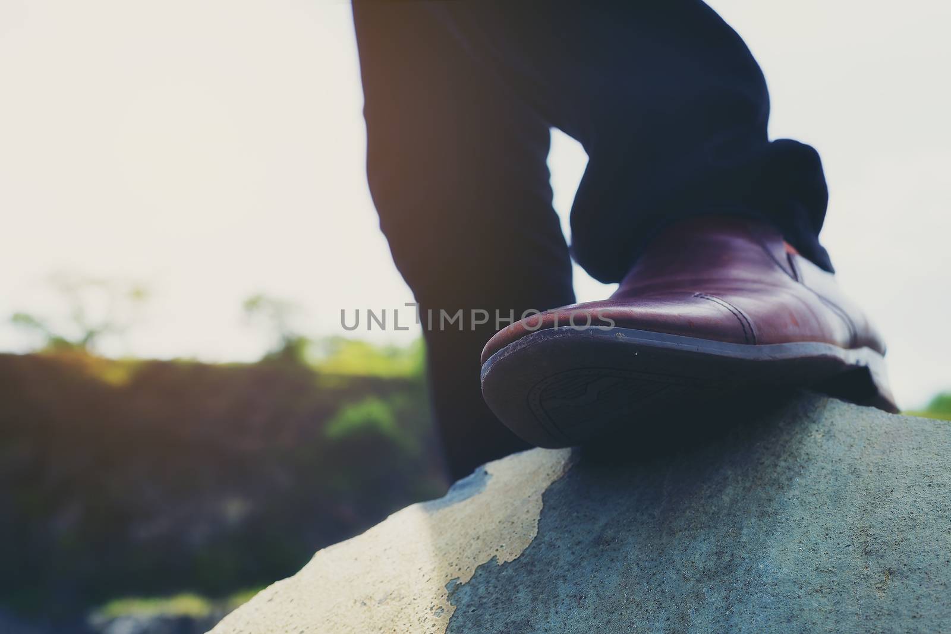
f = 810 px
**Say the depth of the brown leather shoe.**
41.3cm

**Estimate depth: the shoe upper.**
46.5cm

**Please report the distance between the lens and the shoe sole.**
41.5cm

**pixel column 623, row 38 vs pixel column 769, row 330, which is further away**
Pixel column 623, row 38

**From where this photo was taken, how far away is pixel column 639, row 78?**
53.4cm

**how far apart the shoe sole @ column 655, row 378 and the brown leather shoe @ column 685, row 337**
2.6cm

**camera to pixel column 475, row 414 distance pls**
68.2cm

